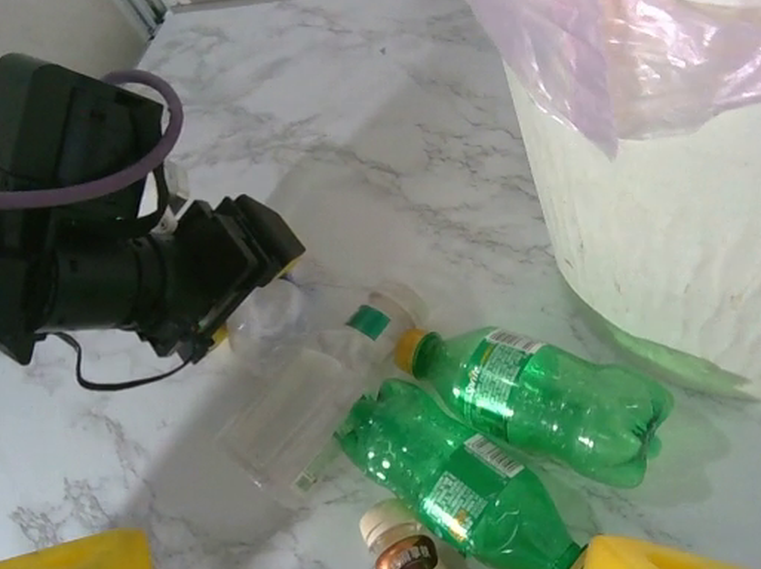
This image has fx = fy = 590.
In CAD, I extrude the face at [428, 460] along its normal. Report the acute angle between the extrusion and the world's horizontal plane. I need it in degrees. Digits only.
76
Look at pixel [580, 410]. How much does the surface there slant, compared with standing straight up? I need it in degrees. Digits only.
73
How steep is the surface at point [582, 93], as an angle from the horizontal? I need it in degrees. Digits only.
88
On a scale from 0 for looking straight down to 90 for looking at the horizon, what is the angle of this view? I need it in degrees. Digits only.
36
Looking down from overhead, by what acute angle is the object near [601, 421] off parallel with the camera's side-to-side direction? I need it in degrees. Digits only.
29
